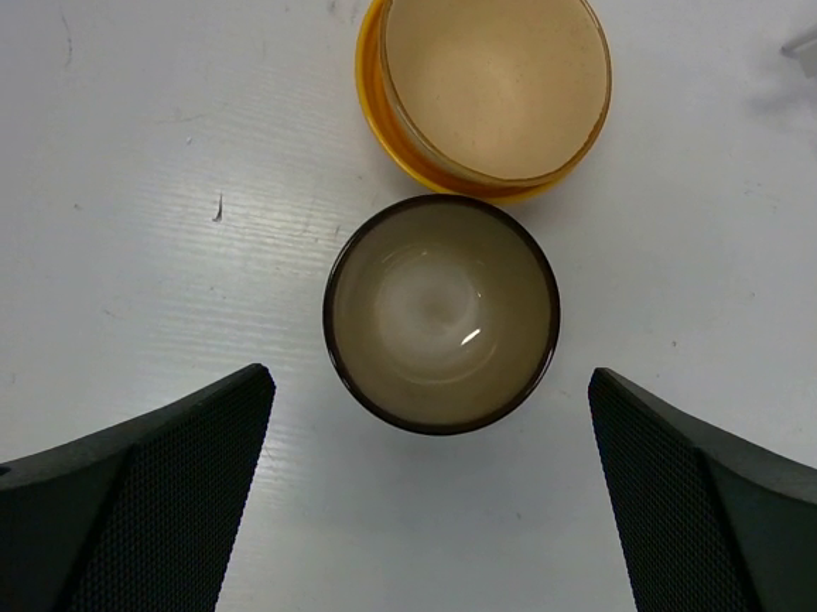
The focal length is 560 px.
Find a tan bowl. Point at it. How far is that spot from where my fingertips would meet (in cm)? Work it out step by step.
Where the fingertips would meet: pixel (428, 377), depth ≈ 14.9 cm
Tan bowl: pixel (441, 300), depth ≈ 30.7 cm
Forward = object depth − fingertip depth = 30.7 − 14.9 = 15.8 cm
Right of the fingertips ≈ 0.1 cm
Down from the fingertips ≈ -2.4 cm
Distance = √(forward² + right² + down²) = √(15.8² + 0.1² + (-2.4)²) = 16.0 cm
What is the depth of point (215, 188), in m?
0.29
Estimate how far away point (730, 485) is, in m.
0.07
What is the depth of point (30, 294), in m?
0.28
